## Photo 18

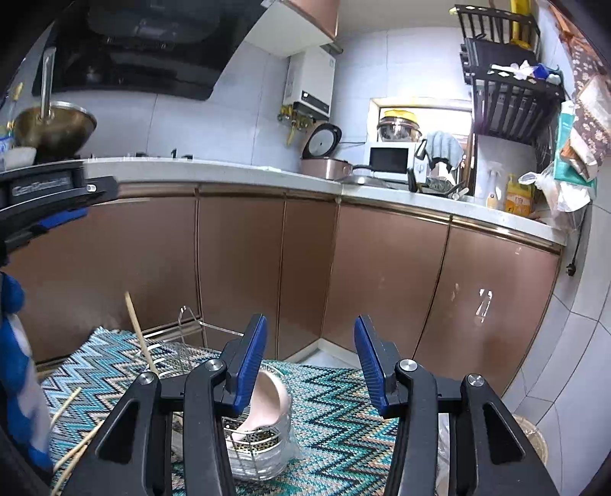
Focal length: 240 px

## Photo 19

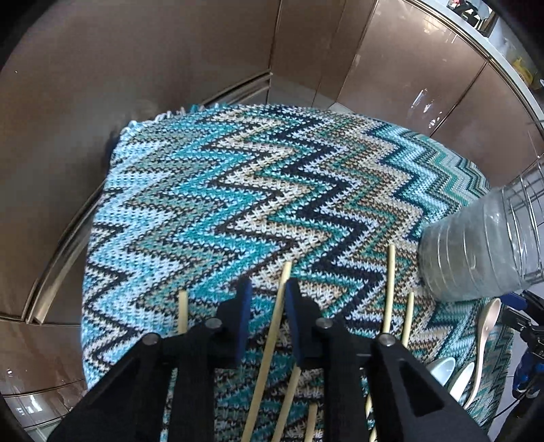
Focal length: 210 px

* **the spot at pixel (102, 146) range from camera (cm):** 15.1
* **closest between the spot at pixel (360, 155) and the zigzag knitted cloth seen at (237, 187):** zigzag knitted cloth seen at (237, 187)
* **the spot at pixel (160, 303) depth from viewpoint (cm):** 11.7
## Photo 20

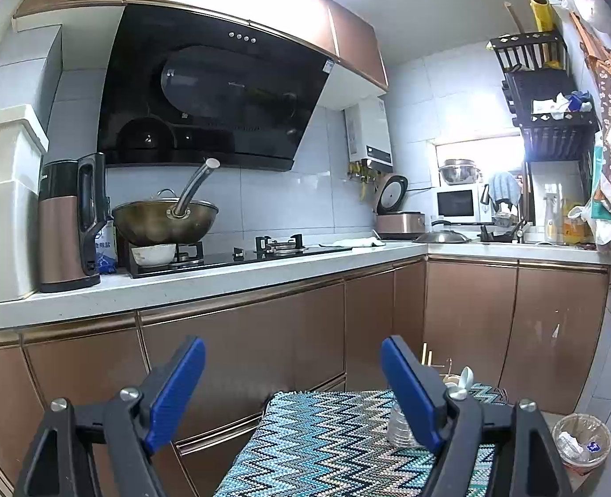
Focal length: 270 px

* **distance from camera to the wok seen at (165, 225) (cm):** 62.0
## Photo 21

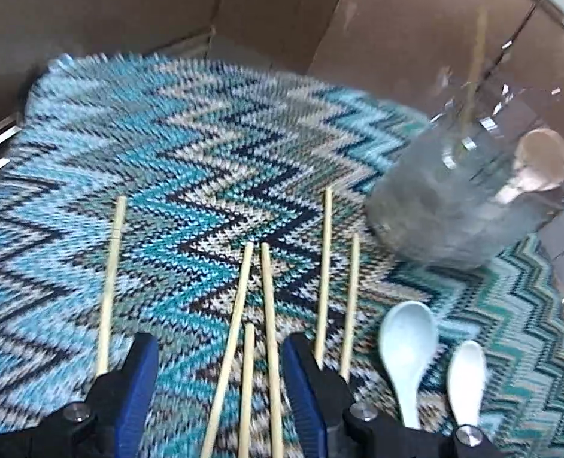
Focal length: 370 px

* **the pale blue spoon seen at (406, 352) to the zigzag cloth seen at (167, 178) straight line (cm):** 20.1
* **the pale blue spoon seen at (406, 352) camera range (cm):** 22.5
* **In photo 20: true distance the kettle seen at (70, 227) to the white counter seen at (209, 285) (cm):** 31.7
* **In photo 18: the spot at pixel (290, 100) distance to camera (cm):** 116.6
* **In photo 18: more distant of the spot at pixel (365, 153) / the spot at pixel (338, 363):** spot at pixel (365, 153)
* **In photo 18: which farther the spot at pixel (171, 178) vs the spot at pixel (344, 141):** spot at pixel (344, 141)
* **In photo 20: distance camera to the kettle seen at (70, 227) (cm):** 37.3
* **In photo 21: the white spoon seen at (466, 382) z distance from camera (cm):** 23.2
